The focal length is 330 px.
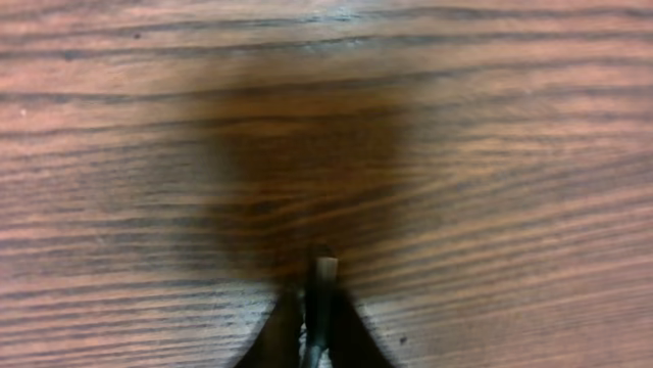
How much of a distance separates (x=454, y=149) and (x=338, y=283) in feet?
0.166

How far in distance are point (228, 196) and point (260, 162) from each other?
0.044ft

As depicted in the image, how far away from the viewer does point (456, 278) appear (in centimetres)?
10.0

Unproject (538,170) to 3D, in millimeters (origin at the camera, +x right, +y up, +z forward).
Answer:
(60, 3, 92)

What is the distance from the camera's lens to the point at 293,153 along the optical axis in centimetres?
8.7

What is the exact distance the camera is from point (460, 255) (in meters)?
0.098

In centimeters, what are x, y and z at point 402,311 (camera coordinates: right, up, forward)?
(2.4, -4.0, 10.3)

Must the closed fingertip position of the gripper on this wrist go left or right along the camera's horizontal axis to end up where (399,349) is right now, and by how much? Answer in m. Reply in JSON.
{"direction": "right", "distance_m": 0.025}

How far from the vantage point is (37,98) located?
3.17 inches

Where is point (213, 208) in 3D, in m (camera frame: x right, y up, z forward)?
(-0.030, -0.007, 0.090)

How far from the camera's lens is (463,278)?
10.0 centimetres

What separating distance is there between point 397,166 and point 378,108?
1.6cm

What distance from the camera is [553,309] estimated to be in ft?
0.343

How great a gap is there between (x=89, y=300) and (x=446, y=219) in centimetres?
10.7

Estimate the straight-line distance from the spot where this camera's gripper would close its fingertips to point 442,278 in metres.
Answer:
0.037

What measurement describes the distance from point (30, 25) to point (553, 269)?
15.4 centimetres

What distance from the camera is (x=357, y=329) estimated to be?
6.8cm

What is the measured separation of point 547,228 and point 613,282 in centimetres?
3.3

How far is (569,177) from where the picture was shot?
9.3 cm

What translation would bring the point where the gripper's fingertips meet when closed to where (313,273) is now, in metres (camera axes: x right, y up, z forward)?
(-0.003, 0.008, 0.002)

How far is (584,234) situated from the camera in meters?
0.098

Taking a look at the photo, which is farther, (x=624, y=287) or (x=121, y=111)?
(x=624, y=287)

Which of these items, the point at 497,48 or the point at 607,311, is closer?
the point at 497,48
